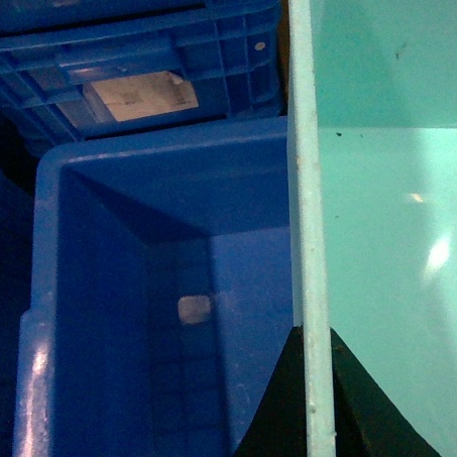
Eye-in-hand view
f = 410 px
How long is the paper label located at [157, 93] please (inches)?
4.0 inches
Please tell me the depth of the paper label located at [157, 93] as seen from the camera. [inches]
17.1 inches
